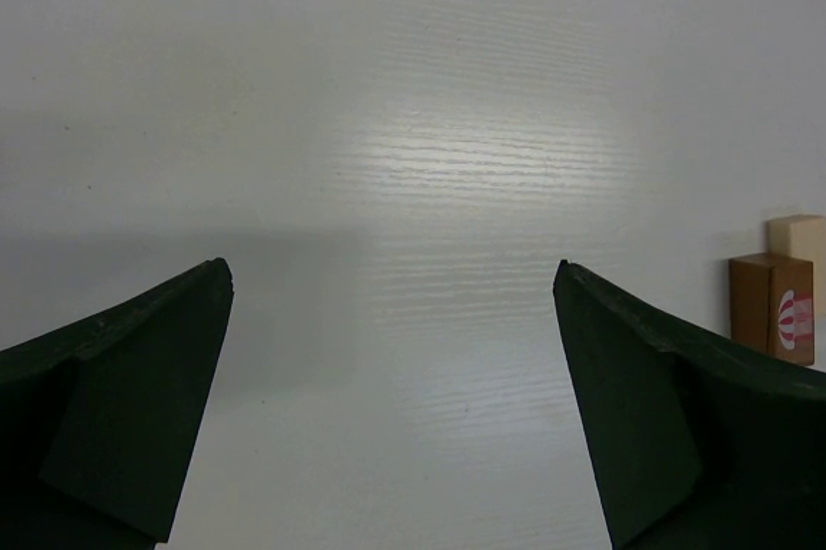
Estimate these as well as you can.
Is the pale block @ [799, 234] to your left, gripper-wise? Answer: no
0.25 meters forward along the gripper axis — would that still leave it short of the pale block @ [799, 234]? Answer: no
